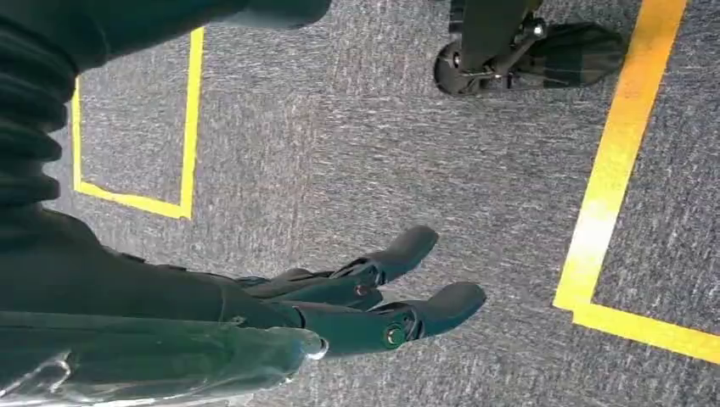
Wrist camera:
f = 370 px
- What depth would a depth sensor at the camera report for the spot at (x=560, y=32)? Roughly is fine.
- In camera coordinates, the spot at (x=560, y=32) has a depth of 45 centimeters.
